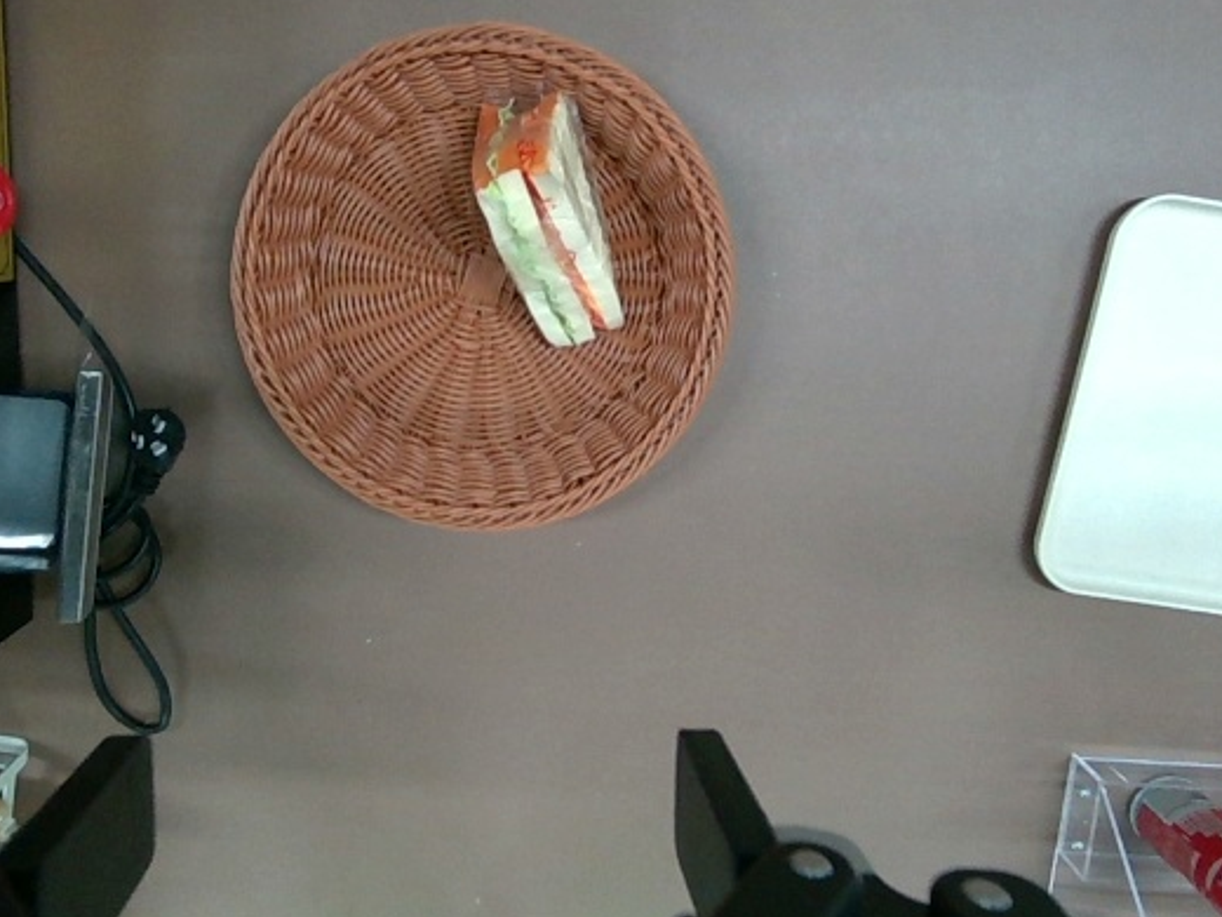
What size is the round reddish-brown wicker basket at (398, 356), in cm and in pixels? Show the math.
Actual span ≈ 29.1 cm
Opposite edges: (482, 24), (482, 527)
Apparent span = 527 - 24 = 503 px
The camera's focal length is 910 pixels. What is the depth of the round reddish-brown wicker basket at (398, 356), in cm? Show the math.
Depth = focal length · actual span / apparent span = 910 · 29.1 / 503 = 52.6 cm
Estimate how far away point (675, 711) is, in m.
0.62
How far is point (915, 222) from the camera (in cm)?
57.5
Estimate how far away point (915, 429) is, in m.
0.59
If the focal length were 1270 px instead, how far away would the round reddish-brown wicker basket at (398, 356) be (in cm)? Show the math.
Depth = focal length · actual span / apparent span = 1270 · 29.1 / 503 = 73.5 cm
